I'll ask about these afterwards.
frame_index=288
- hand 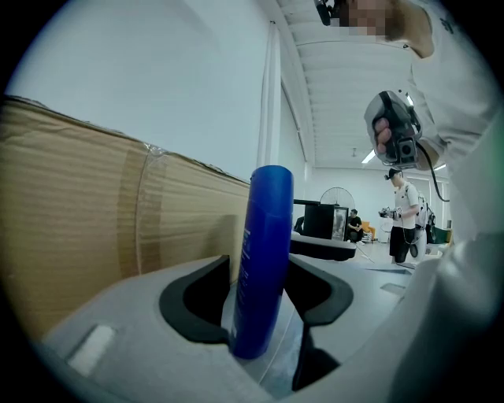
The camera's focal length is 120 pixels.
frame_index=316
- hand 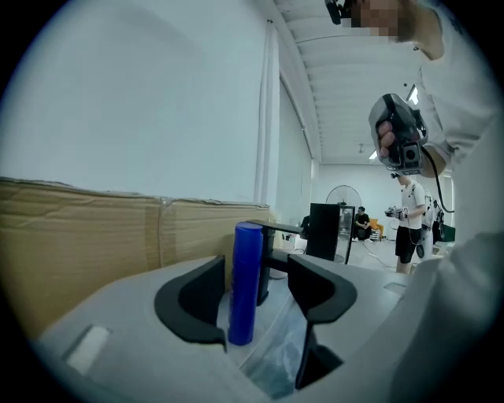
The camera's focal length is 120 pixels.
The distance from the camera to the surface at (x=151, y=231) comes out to 117 mm.
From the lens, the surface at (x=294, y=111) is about 1670 mm away.
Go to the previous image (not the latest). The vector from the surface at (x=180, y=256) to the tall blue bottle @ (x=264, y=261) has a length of 101 mm.
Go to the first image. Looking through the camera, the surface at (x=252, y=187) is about 98 mm away.
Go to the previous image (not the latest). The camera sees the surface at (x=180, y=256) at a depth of 117 mm.
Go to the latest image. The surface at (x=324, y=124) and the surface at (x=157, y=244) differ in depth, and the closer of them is the surface at (x=157, y=244).
